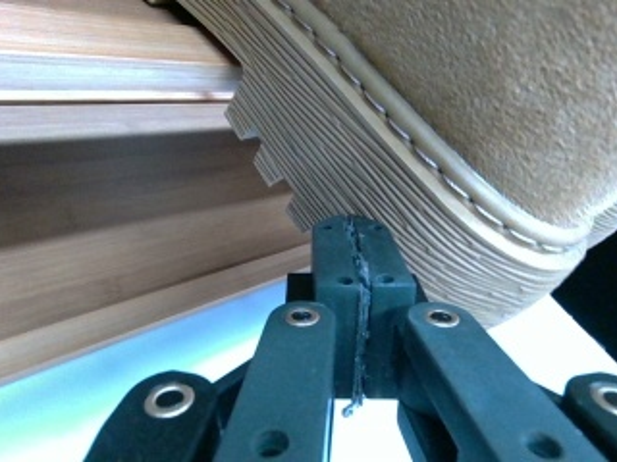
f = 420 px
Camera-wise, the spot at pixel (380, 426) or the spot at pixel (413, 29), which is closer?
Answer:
the spot at pixel (413, 29)
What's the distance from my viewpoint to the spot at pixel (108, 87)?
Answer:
110 millimeters
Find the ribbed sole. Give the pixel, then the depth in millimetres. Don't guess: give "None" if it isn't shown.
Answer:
(386, 181), 115 millimeters
